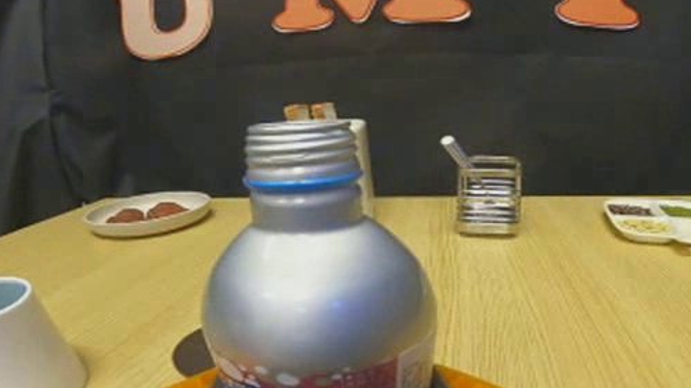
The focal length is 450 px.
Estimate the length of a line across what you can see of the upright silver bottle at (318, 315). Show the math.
Actual size: about 6.2 cm
Opposite edges: (202, 315), (435, 315)
Size in pixels = 435 - 202 = 233 px
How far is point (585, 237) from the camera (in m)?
0.472
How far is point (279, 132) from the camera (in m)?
0.107
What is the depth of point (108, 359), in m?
0.310
